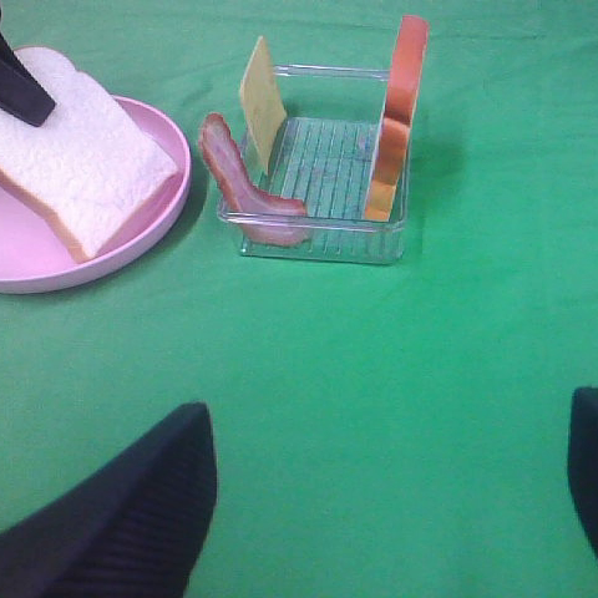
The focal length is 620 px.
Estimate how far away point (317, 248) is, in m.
0.470
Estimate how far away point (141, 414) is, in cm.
38.3
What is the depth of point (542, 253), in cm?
47.4
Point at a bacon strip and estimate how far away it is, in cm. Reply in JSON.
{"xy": [217, 146], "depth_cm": 42.9}
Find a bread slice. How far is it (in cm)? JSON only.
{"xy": [85, 168], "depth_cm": 45.7}
